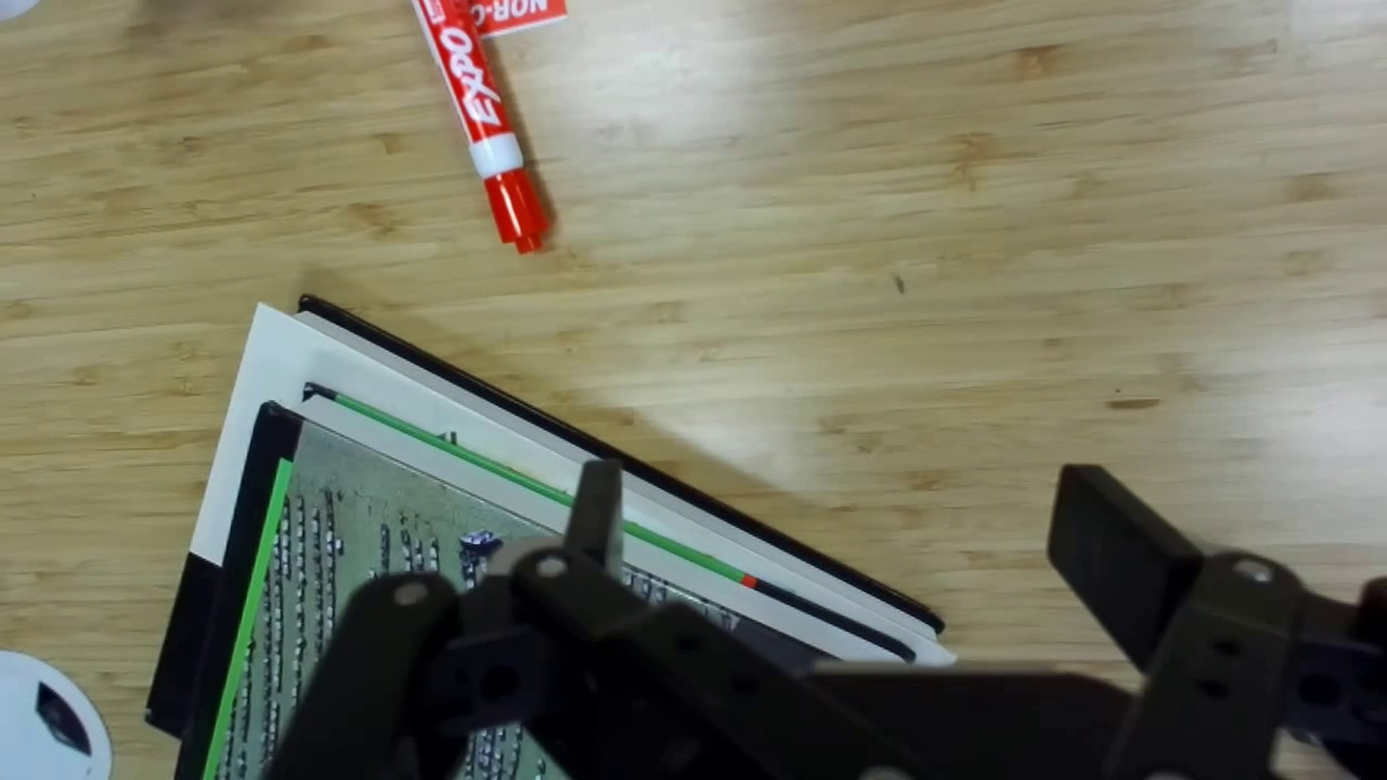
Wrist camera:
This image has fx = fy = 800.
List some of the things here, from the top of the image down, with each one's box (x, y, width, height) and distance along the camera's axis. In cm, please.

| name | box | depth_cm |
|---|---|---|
| red Expo marker | [413, 0, 135, 253] | 27.6 |
| book | [146, 297, 808, 482] | 27.8 |

